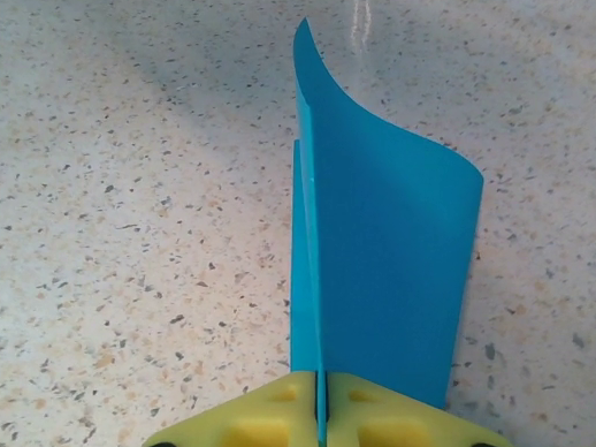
How far from the tips of my gripper is the paper plane located at (383, 260)? Report lengths in centimetres. Digits only. Answer: 6.7
